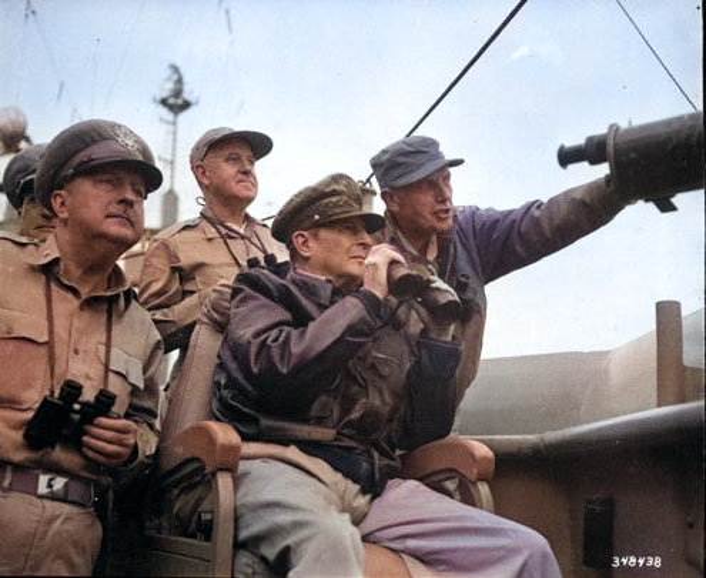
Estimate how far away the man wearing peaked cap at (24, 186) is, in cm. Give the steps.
Edges: (28, 146), (37, 241)
Actual size: about 23.4 cm
Size in pixels = sqrt((37 - 28)^2 + (241 - 146)^2) = 95 px
Focal length: about 920 px
Depth = focal length * actual size / size in pixels = 920 * 23.4 / 95 = 226.6 cm
